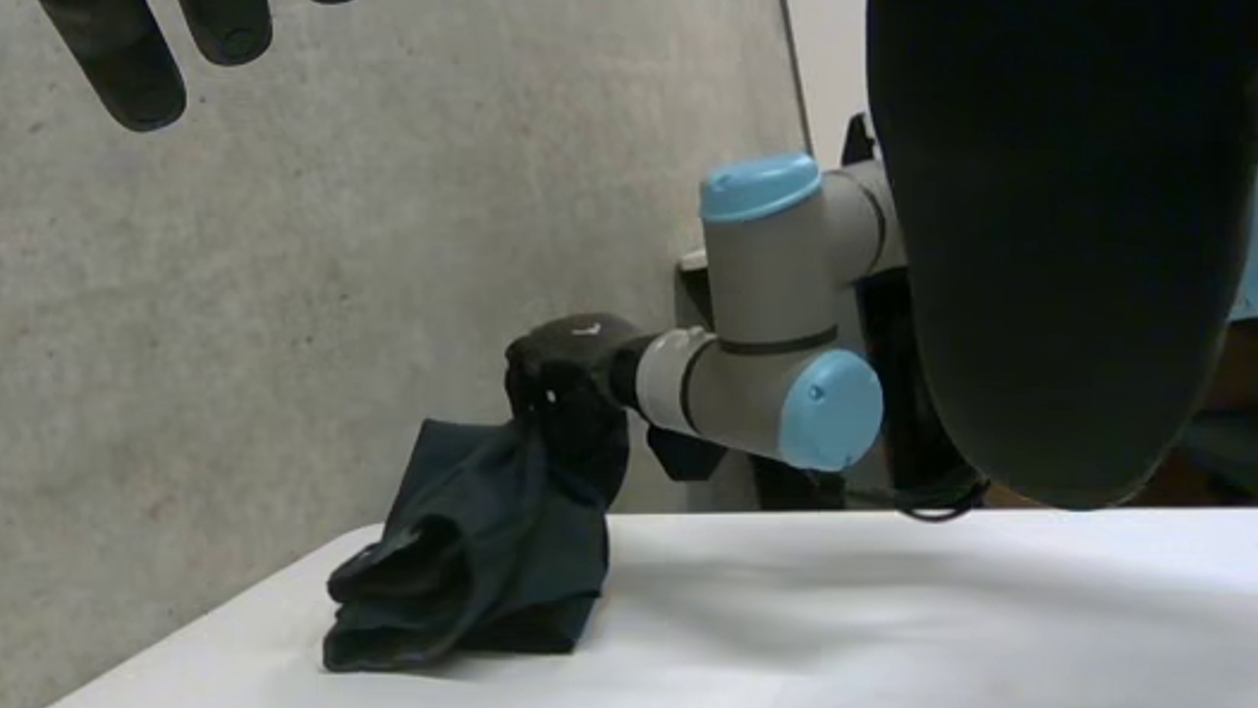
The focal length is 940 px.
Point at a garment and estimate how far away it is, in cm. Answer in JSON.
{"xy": [465, 560], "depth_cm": 62.2}
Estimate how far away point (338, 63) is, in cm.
108.1
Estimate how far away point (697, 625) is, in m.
0.607
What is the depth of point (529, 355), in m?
0.681
